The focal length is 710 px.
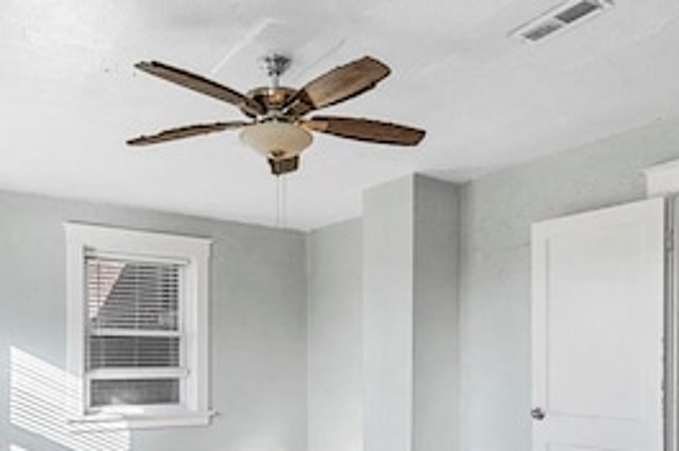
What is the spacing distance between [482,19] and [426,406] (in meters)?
2.66

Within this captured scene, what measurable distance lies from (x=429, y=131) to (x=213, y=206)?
2528 mm

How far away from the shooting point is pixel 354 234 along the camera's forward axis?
245 inches

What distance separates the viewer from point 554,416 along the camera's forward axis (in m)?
3.91

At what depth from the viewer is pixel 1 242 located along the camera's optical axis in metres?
5.44

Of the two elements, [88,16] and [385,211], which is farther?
[385,211]

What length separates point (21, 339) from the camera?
5.38 m

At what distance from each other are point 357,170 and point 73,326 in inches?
103

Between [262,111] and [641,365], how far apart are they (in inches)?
89.9

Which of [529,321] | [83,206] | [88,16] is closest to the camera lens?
[88,16]

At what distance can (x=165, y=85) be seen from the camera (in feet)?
10.9

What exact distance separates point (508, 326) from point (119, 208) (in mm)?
3322

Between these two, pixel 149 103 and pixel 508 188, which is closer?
pixel 149 103

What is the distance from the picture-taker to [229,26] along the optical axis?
2.76 m

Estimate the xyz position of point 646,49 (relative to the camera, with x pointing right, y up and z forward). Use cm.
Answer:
(123, 68, 292)

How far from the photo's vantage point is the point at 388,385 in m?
4.73

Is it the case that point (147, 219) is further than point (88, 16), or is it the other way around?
point (147, 219)

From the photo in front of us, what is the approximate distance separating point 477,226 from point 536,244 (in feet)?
2.16

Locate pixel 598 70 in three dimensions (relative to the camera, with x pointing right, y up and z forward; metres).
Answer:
(1.11, 0.64, 3.13)

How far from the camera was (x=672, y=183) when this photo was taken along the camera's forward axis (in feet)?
11.7

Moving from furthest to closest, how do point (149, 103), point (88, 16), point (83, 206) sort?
point (83, 206), point (149, 103), point (88, 16)

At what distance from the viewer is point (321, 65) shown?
3068 millimetres

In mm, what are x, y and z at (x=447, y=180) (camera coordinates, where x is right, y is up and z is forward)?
(734, 276, 4862)
